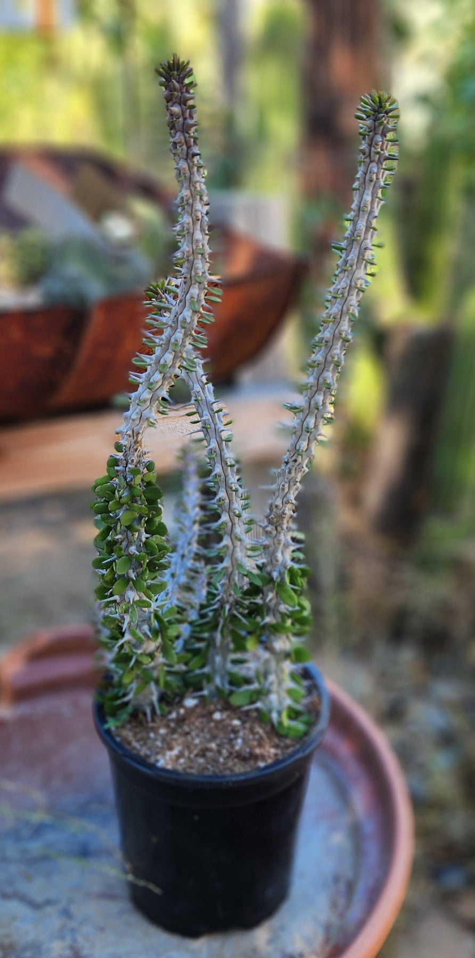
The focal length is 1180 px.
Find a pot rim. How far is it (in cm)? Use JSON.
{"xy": [229, 777], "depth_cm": 77.0}
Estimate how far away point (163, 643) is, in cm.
79.8
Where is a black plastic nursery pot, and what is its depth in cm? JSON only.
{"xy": [211, 834], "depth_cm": 79.9}
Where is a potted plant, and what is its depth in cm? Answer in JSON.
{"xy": [213, 585], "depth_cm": 84.3}
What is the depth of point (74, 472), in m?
1.250
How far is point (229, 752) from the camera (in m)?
0.810
